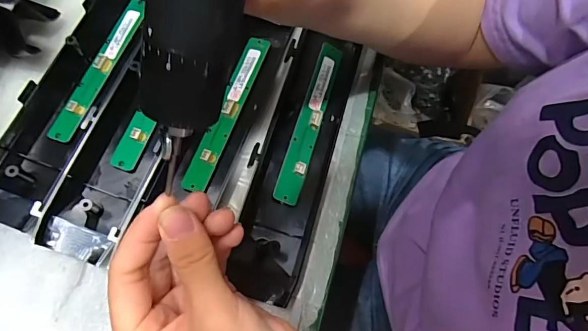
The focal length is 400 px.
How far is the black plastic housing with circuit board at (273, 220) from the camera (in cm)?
30.0
